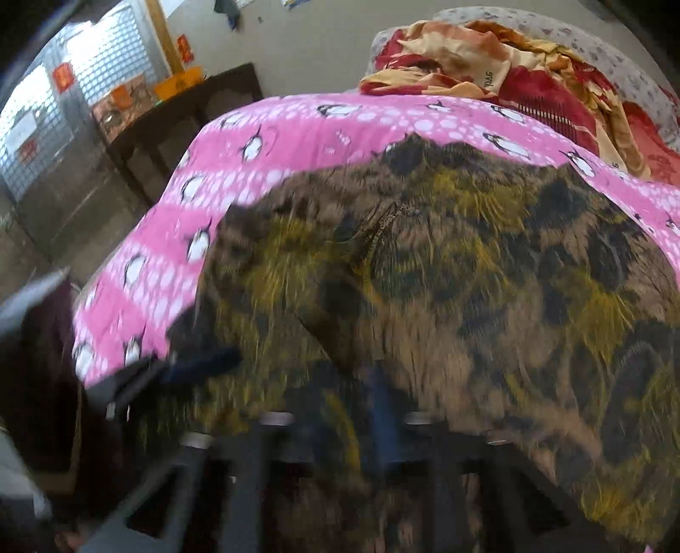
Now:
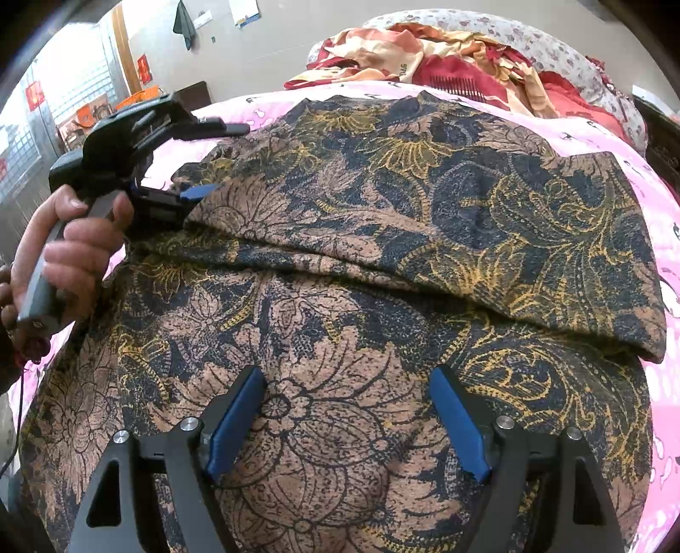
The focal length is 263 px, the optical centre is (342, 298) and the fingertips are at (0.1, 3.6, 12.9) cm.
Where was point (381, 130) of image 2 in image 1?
[532, 235]
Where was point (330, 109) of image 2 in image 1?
[455, 166]
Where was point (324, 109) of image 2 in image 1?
[448, 164]
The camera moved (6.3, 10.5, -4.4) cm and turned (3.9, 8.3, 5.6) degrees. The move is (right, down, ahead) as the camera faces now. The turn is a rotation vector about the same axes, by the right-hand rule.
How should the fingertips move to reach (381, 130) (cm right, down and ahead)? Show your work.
Same point in image 1: (532, 235)
Lens distortion: too large to triangulate
Depth by eye ≈ 19.3 cm
Right of the camera ≈ 3.4 cm
Down from the camera ≈ -14.5 cm
From the fingertips = (right, down, depth) - fingertips = (3.4, -14.5, 19.3) - (0.1, 3.6, 12.9) = (3.3, -18.1, 6.4) cm
Between the fingers? no
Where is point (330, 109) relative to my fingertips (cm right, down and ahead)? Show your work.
Same point in image 1: (455, 166)
Lens distortion: too large to triangulate
Depth by eye ≈ 22.1 cm
Right of the camera ≈ -1.2 cm
Down from the camera ≈ -19.6 cm
From the fingertips = (right, down, depth) - fingertips = (-1.2, -19.6, 22.1) - (0.1, 3.6, 12.9) = (-1.3, -23.2, 9.2) cm
Between the fingers? no
